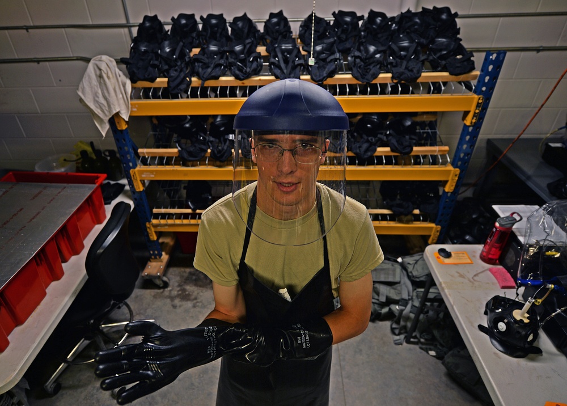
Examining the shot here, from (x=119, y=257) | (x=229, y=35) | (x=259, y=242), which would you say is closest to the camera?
(x=259, y=242)

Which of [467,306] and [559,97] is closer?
[467,306]

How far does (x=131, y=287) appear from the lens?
7.13 ft

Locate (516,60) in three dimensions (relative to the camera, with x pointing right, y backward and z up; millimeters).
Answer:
(1872, -2711, 1147)

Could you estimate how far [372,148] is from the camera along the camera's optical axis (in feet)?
7.49

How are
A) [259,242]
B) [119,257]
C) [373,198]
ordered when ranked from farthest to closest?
[373,198]
[119,257]
[259,242]

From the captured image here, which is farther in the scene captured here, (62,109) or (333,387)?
(62,109)

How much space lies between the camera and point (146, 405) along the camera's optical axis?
6.99 feet

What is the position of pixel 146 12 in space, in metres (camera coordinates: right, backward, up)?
(-1.04, -2.56, 1.45)

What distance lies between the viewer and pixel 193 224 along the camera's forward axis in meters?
2.72

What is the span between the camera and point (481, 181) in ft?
10.5

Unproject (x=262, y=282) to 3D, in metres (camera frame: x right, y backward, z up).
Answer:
(-0.08, -1.21, -0.29)

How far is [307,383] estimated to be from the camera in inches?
56.1

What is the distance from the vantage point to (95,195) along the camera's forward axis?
7.41ft

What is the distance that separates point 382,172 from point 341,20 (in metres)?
1.08

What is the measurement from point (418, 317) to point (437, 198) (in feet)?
3.06

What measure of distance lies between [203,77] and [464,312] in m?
1.94

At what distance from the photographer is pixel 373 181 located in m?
2.89

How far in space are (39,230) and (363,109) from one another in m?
1.97

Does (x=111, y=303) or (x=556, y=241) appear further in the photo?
(x=111, y=303)

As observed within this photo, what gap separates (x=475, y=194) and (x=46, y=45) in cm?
398

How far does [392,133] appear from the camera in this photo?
2.37 m

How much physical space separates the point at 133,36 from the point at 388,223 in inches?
97.5
